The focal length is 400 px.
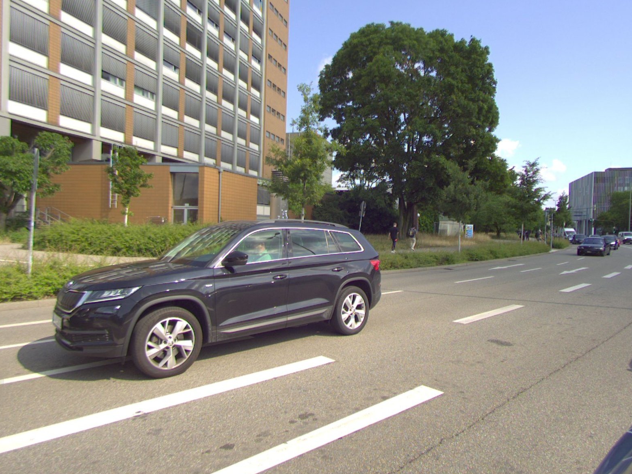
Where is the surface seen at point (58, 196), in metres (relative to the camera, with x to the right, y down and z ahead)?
(-17.90, -2.71, 28.02)

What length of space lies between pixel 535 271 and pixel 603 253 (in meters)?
17.8

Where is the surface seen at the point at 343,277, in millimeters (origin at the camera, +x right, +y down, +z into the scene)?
(394, 560, 5797)

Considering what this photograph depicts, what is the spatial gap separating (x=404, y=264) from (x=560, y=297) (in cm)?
754

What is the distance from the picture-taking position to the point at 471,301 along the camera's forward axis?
905 cm

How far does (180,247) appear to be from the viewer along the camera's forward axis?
5823mm

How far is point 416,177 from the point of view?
29.7 m

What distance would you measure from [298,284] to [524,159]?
30155 millimetres

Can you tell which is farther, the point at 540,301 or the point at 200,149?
the point at 200,149

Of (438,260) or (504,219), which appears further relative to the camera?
(504,219)

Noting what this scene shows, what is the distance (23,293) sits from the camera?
26.6 feet

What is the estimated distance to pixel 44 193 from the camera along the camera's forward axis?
23256mm

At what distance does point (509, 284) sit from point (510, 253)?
1451cm

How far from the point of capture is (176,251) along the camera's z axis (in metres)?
5.89

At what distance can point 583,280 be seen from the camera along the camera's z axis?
43.9 feet

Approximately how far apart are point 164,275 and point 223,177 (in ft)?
77.9

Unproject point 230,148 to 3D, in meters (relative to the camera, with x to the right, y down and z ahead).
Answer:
(-10.59, -10.58, 50.10)

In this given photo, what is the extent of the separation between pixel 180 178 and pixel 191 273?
2444cm

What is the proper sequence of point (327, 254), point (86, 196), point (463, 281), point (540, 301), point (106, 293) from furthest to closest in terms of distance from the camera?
point (86, 196)
point (463, 281)
point (540, 301)
point (327, 254)
point (106, 293)

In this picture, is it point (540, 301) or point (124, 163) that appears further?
point (124, 163)

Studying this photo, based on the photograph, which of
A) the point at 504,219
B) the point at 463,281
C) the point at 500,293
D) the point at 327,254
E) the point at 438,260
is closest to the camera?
the point at 327,254

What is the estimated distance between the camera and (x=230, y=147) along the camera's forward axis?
165 feet

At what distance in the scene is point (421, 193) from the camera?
30.9 m
